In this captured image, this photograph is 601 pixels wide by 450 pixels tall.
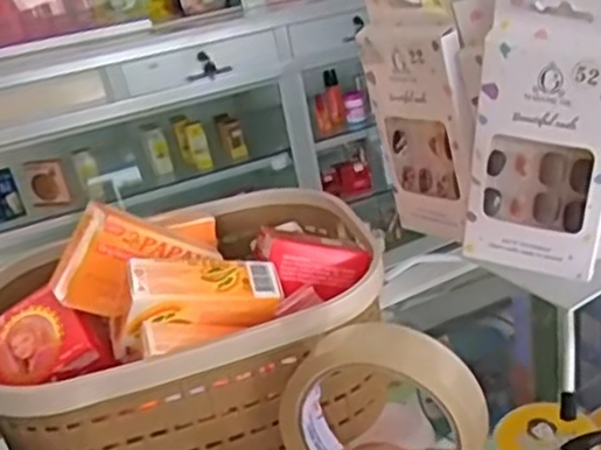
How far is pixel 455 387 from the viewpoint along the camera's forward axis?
35.8 cm

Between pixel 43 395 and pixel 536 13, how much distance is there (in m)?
0.287

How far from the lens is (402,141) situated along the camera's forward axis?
0.456m

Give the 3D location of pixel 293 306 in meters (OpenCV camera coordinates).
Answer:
(-0.003, 0.039, 0.391)

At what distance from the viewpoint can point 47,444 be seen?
1.287 ft

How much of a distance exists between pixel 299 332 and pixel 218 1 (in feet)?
5.338

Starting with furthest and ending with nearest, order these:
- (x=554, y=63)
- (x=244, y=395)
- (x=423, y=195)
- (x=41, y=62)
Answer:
1. (x=41, y=62)
2. (x=423, y=195)
3. (x=244, y=395)
4. (x=554, y=63)

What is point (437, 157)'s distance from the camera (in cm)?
43.6

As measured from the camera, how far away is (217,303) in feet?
1.317

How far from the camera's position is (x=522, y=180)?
0.391 metres

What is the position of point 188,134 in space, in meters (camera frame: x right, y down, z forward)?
(-0.245, -0.202, 1.855)

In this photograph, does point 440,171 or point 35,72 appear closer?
point 440,171

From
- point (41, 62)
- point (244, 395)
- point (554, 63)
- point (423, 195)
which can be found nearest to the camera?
point (554, 63)

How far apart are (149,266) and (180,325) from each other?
1.29 inches

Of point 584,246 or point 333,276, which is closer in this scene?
point 584,246

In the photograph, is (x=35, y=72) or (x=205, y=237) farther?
(x=35, y=72)

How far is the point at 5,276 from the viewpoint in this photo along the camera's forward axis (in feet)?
1.536

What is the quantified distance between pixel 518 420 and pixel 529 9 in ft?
1.205

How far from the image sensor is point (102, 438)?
0.395m

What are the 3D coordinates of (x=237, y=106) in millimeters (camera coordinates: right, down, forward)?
(-161, -315, 2184)

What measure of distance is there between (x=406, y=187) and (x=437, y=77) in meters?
0.083

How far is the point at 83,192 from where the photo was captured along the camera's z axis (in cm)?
181.7

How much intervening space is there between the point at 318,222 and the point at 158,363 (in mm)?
170
